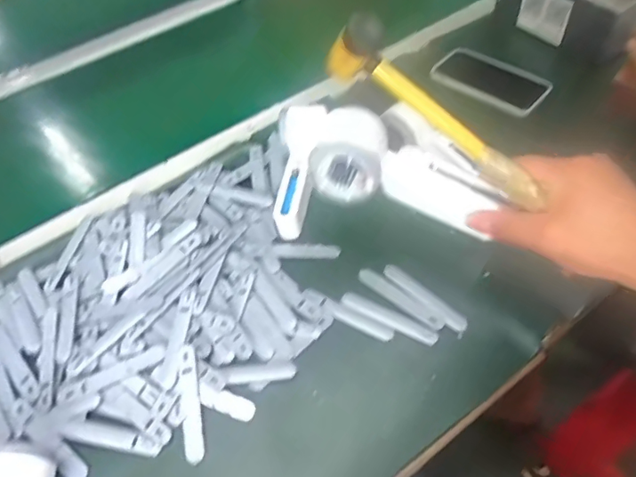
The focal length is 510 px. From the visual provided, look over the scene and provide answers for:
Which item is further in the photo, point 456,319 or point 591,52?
point 591,52

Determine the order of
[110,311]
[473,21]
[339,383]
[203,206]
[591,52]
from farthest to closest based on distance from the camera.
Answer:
[473,21], [591,52], [203,206], [110,311], [339,383]

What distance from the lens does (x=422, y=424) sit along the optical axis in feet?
1.35

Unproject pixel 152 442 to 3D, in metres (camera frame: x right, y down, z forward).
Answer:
(-0.135, 0.166, 0.416)

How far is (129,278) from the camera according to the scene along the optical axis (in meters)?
0.50

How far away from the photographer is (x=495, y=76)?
71.0cm

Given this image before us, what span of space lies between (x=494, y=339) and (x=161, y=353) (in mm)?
297

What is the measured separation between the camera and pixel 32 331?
0.48 metres

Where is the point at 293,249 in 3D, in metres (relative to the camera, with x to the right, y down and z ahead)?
(-0.026, 0.011, 0.524)

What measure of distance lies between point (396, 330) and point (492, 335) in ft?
0.28

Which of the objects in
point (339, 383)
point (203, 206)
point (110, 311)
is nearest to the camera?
point (339, 383)

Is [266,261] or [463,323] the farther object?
[266,261]

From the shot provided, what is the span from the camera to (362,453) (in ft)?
1.31

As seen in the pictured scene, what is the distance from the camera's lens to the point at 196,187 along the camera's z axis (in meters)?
0.58

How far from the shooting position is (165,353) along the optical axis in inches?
17.84

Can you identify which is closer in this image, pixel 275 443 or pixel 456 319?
pixel 275 443

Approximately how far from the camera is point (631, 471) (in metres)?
0.88

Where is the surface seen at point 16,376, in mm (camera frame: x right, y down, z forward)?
(-268, 123, 456)

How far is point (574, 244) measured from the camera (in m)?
0.34

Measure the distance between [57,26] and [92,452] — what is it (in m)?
1.00

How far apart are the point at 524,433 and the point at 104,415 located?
0.91m

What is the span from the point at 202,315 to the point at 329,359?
0.410 feet

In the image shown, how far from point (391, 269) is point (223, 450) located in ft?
0.74
